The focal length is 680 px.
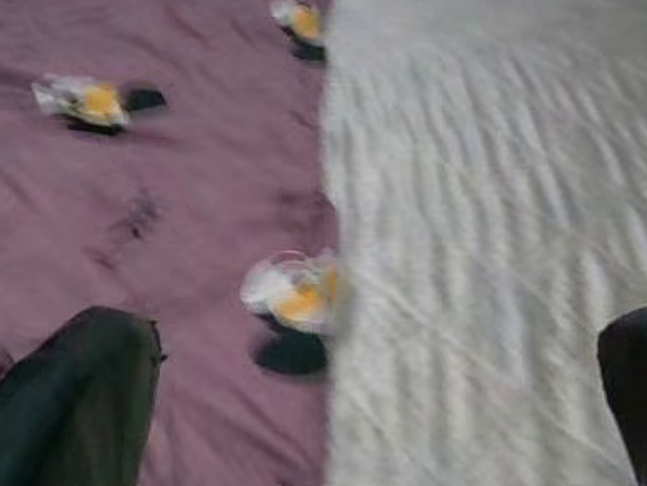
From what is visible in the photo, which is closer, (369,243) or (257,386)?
(257,386)

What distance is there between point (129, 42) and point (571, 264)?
0.543m

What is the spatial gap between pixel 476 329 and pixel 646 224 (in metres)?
0.242

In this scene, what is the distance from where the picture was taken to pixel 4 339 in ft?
1.543

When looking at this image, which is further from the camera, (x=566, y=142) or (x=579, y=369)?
(x=566, y=142)

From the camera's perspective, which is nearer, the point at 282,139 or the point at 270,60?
the point at 282,139

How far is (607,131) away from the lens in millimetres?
783

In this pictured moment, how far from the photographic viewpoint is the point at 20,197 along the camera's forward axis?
23.29 inches

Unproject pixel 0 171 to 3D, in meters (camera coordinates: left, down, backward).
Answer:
(0.288, -0.063, -0.618)

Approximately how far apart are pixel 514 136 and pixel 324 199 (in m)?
0.260

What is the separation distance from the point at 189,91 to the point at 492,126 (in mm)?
334

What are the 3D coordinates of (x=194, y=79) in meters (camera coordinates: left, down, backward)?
(0.140, -0.176, -0.755)

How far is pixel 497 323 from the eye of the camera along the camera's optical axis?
1.792 feet

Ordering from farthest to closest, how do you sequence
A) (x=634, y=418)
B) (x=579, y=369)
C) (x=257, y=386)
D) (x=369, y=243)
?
1. (x=369, y=243)
2. (x=579, y=369)
3. (x=257, y=386)
4. (x=634, y=418)

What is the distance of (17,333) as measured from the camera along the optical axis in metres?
0.476

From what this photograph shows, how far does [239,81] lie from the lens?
76.0 centimetres

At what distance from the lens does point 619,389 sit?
0.316 feet

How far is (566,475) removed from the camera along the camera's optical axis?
0.446 metres

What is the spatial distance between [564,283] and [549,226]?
7.5 centimetres

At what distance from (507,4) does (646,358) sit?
1037mm

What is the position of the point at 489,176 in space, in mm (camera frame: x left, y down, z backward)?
(-169, -67, -696)

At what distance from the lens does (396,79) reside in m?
0.830

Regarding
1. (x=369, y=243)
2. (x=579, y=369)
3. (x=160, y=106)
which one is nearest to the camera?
(x=579, y=369)
